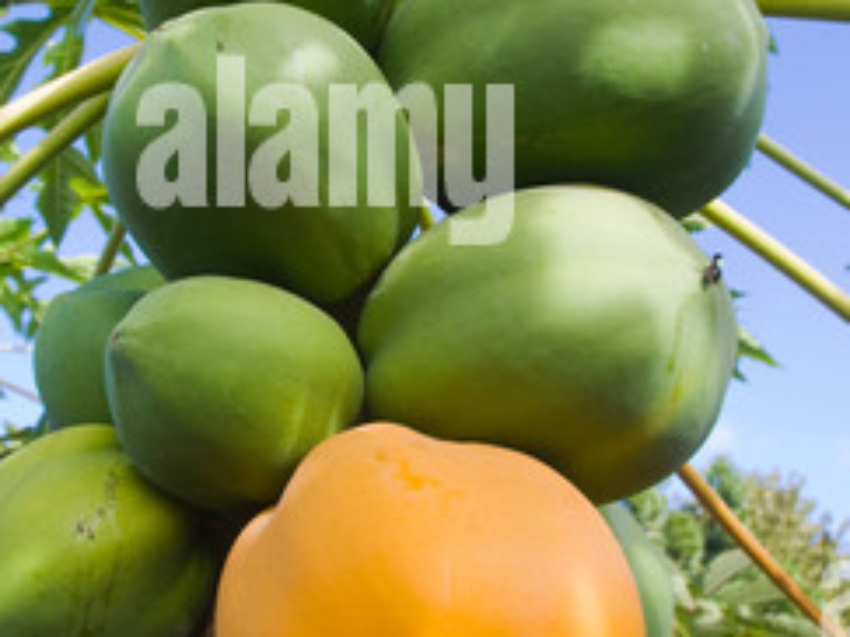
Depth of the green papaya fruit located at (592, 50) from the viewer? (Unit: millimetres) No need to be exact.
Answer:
705 mm
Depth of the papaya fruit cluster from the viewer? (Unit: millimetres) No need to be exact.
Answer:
701 mm
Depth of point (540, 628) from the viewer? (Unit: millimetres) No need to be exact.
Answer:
573 mm
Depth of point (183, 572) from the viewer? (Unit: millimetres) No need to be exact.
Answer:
702 mm
